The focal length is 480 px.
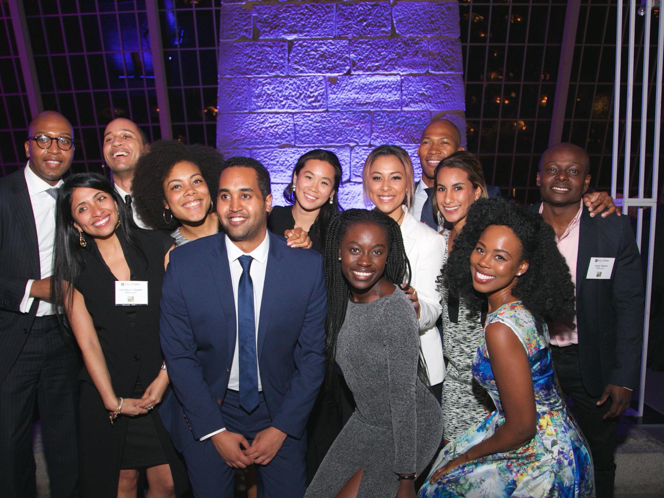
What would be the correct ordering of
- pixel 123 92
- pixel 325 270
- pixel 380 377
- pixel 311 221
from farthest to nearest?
pixel 123 92 → pixel 311 221 → pixel 325 270 → pixel 380 377

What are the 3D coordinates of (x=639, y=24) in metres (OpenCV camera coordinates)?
(6.71, -4.90, 10.67)

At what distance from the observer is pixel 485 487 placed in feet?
5.69

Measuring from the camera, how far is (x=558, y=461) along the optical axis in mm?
1730

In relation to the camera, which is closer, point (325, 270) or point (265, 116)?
point (325, 270)

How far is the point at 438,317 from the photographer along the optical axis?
2426 mm

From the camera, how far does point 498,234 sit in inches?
74.6

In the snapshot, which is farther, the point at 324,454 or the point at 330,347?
the point at 324,454

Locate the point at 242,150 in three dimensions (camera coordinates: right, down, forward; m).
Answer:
(-0.69, -0.76, 3.66)

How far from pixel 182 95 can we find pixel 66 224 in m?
9.68

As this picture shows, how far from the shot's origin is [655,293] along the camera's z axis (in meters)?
5.53

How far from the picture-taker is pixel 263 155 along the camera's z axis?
3.68 metres

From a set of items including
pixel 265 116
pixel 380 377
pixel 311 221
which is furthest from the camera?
pixel 265 116

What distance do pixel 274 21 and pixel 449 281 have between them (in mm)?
2532

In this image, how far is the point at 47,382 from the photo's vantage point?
2504 mm

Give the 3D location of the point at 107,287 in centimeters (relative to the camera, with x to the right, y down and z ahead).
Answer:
(-106, 18, 223)

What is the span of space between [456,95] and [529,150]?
9.19 meters

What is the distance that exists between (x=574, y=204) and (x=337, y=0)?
2.29m

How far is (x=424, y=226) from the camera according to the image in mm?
2622

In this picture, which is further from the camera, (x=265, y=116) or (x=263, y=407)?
(x=265, y=116)

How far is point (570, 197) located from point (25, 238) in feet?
9.45

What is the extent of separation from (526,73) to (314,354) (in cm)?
1121

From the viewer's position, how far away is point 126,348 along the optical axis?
223 cm
